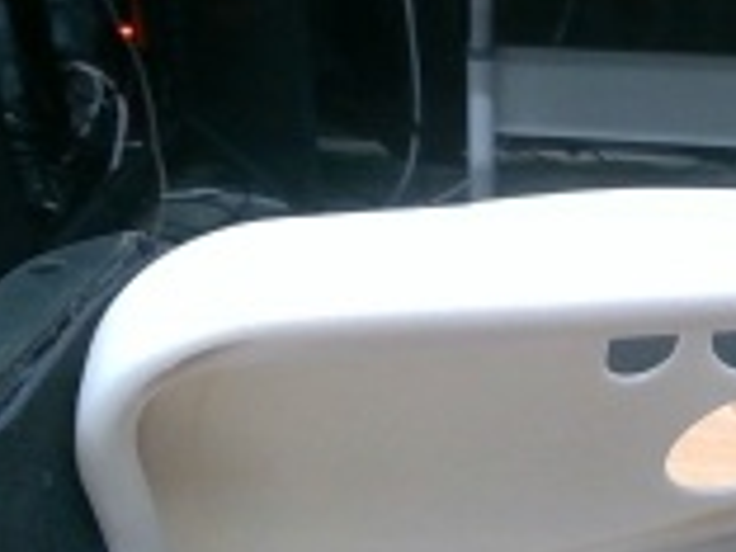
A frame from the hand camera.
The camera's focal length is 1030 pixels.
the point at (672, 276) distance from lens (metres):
0.073
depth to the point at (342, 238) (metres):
0.078
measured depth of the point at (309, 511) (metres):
0.088
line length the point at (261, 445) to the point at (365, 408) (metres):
0.009
